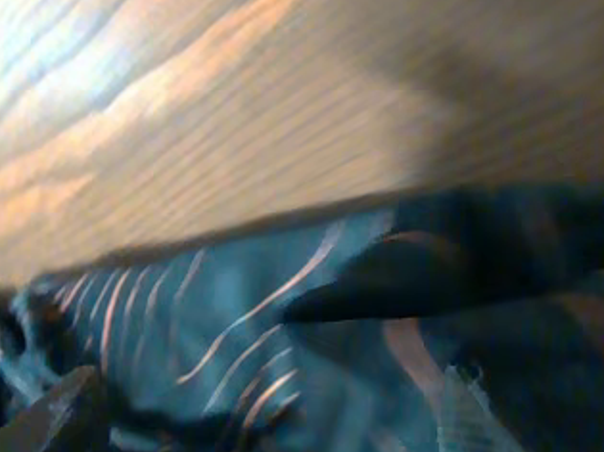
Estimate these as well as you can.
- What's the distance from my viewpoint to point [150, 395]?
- It's 21.8 cm away.
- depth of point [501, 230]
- Estimated at 13.8 cm.
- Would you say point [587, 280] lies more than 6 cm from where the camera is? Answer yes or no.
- Yes
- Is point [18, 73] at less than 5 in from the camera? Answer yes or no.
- No
